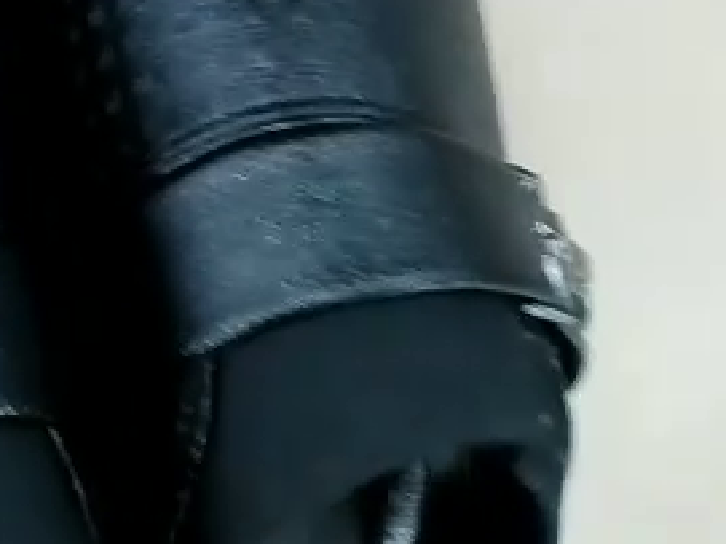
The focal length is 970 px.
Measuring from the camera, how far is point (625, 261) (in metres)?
0.249

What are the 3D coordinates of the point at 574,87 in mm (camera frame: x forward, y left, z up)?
(230, -52, 45)

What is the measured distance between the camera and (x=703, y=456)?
11.10 inches

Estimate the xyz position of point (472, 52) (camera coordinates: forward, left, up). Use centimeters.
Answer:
(14.7, -1.7, 3.4)

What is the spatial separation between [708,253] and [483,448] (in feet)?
0.563

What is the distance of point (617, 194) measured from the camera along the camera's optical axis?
243 mm

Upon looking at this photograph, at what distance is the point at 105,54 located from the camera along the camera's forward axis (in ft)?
0.407

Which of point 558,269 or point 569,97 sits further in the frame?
point 569,97

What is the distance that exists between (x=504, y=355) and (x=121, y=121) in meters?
0.056

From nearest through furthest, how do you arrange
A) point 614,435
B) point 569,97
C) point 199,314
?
point 199,314 < point 569,97 < point 614,435

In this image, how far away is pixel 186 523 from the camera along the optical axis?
10.9cm

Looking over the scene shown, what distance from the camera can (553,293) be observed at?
0.125 meters

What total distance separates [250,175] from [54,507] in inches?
1.79

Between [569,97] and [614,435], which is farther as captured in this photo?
[614,435]

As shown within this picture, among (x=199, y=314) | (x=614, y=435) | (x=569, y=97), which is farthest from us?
(x=614, y=435)

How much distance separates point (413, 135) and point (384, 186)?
0.033ft

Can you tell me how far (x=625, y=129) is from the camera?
24.0 centimetres

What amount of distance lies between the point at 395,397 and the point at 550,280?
0.029 metres

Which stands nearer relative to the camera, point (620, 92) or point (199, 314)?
point (199, 314)

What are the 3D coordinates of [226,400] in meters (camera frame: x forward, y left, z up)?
(0.108, 0.015, -0.014)

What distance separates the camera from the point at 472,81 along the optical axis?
144 mm

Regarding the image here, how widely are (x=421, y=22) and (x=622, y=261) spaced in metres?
0.130

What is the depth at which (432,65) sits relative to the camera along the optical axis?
0.135 m
